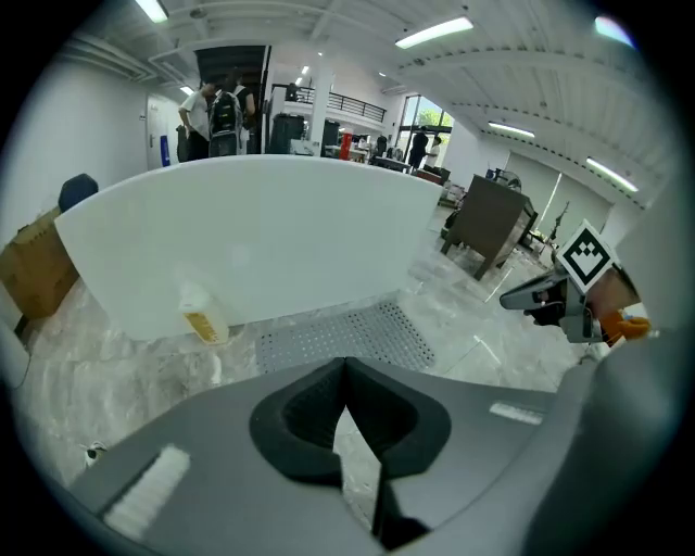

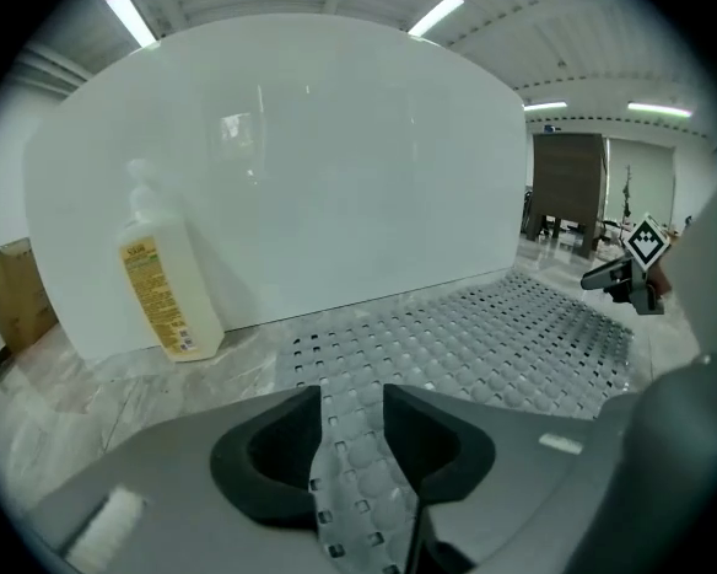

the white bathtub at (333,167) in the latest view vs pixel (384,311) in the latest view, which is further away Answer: Pixel (384,311) in the latest view
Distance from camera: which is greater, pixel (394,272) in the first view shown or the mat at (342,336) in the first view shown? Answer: Pixel (394,272) in the first view shown
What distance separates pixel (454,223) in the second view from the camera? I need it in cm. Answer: ~36 cm
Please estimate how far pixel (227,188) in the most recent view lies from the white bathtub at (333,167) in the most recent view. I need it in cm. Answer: ~15 cm
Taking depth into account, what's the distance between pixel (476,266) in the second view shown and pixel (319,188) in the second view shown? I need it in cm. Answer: ~42 cm
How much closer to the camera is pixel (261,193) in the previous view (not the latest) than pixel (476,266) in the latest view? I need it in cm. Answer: 9 cm
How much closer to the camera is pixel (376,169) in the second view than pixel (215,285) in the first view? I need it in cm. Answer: 16 cm
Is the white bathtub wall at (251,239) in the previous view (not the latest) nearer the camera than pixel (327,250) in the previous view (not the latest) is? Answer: Yes
